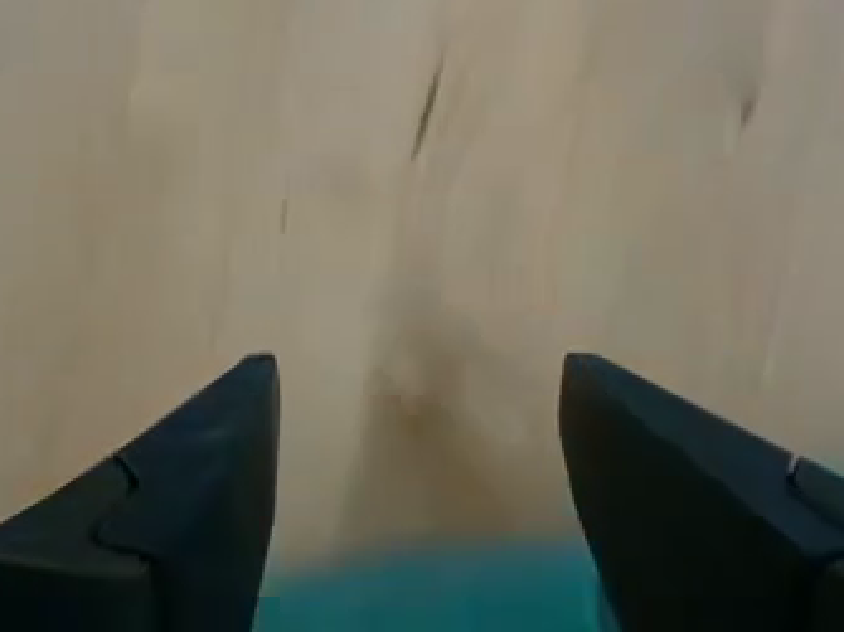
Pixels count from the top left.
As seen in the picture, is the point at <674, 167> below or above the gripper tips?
Above.
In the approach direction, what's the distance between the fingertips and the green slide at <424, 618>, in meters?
0.072 meters.
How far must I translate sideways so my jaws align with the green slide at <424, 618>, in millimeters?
15 millimeters to the right.
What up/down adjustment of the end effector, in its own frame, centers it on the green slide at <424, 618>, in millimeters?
109 millimeters down.
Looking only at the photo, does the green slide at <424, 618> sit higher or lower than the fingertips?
Lower.
